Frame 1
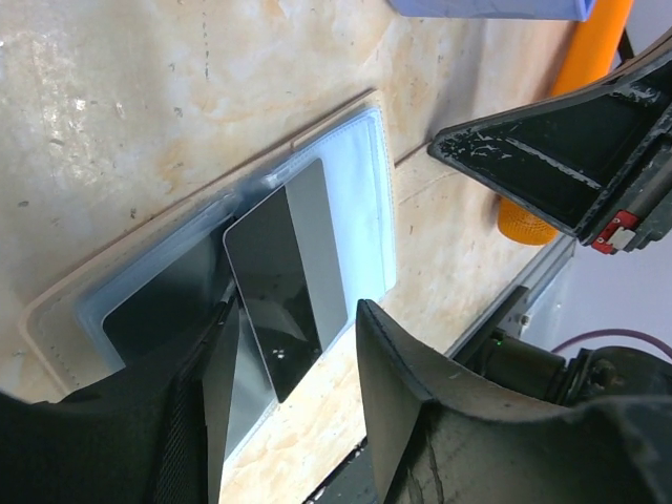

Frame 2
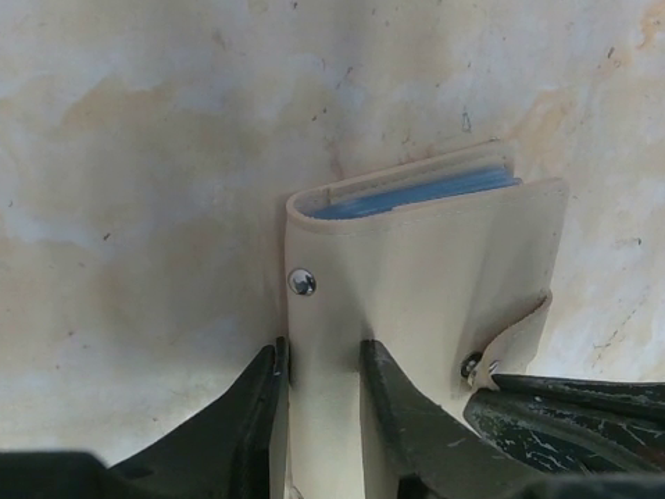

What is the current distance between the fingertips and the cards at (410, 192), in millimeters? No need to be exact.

46mm.

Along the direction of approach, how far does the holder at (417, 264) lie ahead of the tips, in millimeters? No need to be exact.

12mm.

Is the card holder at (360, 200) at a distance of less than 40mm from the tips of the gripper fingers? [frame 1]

No.

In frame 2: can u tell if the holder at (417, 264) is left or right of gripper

Right.

